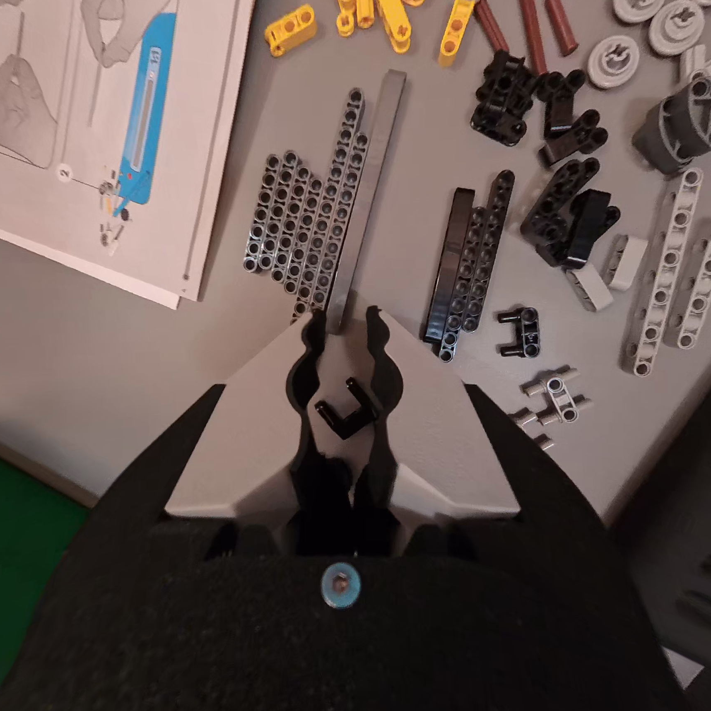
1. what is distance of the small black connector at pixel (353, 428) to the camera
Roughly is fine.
The depth is 17 cm.
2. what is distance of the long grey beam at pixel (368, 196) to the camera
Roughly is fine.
The depth is 15 cm.
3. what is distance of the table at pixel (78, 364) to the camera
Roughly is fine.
The depth is 19 cm.
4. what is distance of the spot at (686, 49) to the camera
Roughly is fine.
The depth is 14 cm.
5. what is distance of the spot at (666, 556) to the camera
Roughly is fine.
The depth is 15 cm.
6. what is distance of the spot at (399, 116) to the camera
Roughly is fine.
The depth is 15 cm.
